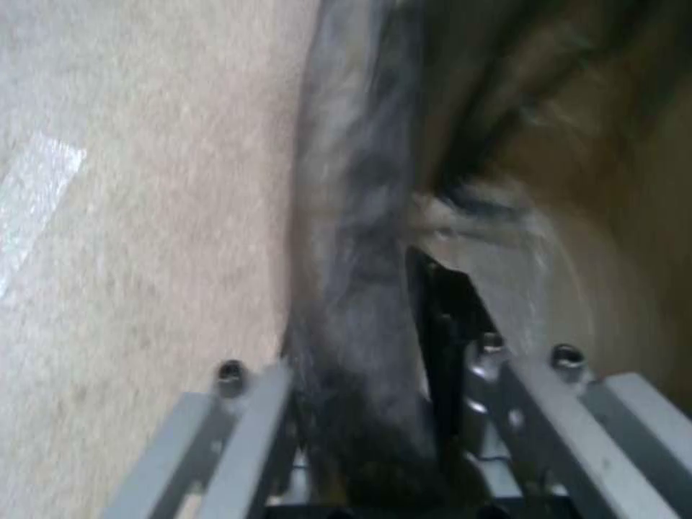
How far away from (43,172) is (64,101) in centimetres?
5.0

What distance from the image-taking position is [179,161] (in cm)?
29.0

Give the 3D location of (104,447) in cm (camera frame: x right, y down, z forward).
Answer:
(-16.0, 9.0, 23.1)

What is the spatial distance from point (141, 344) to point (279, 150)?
0.159m

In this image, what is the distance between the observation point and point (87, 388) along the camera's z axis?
23.8cm

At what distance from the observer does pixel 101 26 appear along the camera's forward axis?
308 millimetres

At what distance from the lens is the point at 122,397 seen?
0.241 metres

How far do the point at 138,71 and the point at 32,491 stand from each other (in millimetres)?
249

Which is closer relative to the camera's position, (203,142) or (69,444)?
(69,444)

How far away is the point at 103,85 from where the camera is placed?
0.965ft

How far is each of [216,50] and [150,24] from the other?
2.41 inches

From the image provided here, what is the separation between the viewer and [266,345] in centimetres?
26.8

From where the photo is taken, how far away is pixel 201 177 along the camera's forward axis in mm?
291

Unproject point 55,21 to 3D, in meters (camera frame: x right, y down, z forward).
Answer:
(-0.252, -0.160, 0.301)

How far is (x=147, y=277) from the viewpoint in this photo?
26.3 cm

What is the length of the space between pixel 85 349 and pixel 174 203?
99 mm

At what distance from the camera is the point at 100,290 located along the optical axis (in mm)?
255

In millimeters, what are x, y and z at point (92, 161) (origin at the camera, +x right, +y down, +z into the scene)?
(-201, -63, 277)

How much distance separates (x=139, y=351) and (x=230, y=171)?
0.126m

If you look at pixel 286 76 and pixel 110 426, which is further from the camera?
pixel 286 76

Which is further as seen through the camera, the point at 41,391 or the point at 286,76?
the point at 286,76
